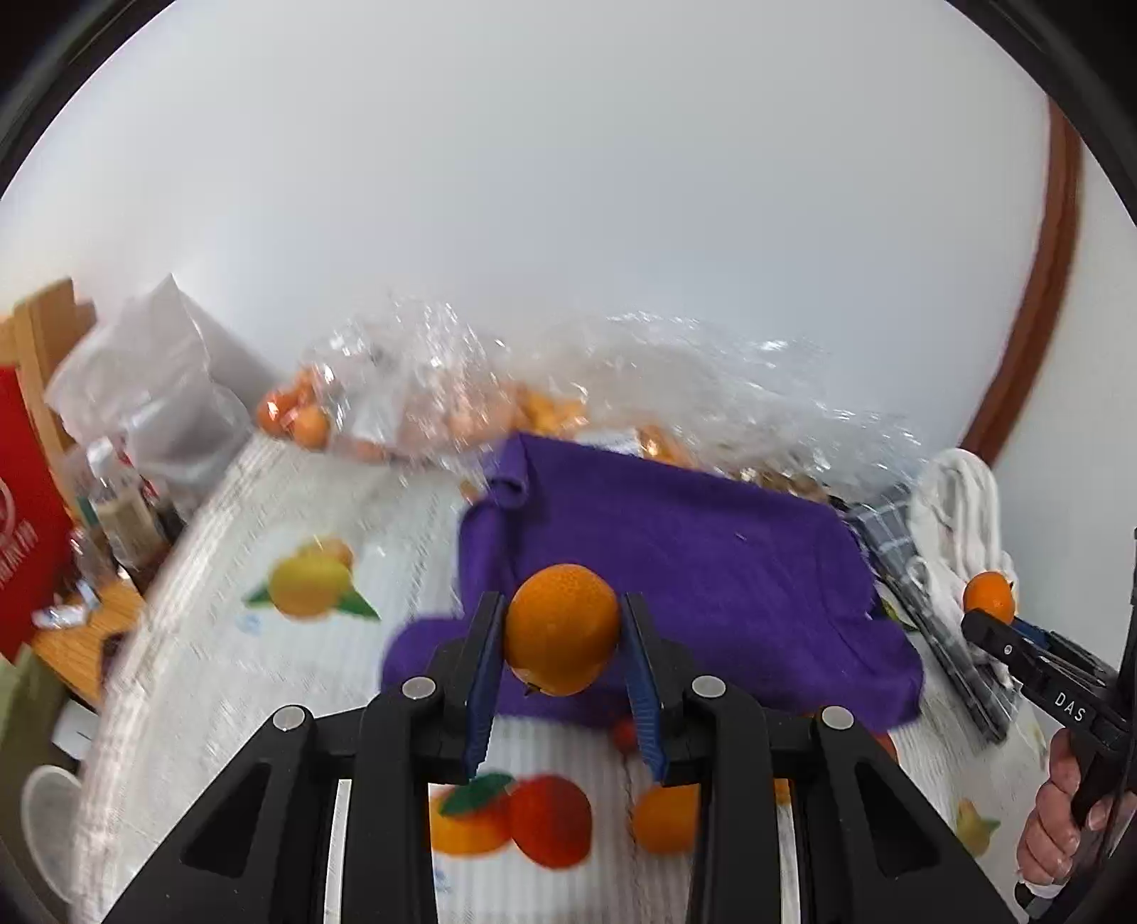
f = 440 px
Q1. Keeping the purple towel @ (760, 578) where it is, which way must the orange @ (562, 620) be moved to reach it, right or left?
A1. Right

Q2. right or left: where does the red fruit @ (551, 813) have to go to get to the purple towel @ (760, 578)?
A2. Right

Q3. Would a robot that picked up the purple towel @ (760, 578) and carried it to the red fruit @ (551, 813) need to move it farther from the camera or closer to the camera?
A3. Closer

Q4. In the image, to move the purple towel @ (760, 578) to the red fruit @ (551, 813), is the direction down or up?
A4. Down

